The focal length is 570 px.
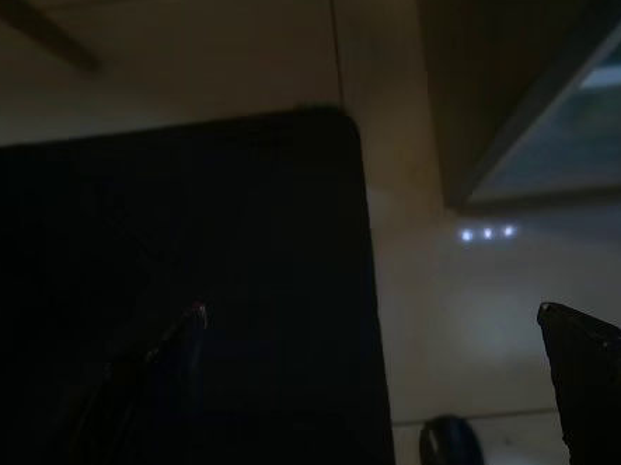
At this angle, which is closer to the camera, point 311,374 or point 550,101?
point 550,101

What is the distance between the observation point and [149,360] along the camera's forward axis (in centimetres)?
8.6

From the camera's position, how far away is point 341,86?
701 mm

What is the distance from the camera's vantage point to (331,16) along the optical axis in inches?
28.47

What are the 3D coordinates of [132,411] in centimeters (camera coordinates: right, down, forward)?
(-2.4, 2.4, 7.8)

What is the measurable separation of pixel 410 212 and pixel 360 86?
0.543 ft

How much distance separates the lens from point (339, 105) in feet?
2.28

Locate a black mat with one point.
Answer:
(268,357)

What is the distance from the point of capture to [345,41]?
2.339 ft

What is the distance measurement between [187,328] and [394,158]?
1.940ft

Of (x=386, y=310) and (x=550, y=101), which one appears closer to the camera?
(x=550, y=101)

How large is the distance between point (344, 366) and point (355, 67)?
0.36 m

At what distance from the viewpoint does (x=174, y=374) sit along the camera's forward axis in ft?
0.31

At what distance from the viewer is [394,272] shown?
64.8 centimetres

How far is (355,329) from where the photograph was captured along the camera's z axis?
63.7 cm

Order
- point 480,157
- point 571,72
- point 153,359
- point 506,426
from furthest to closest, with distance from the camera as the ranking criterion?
point 506,426 → point 480,157 → point 571,72 → point 153,359

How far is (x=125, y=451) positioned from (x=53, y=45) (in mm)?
811

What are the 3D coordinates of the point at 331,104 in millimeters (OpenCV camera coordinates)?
(26, -153, 698)
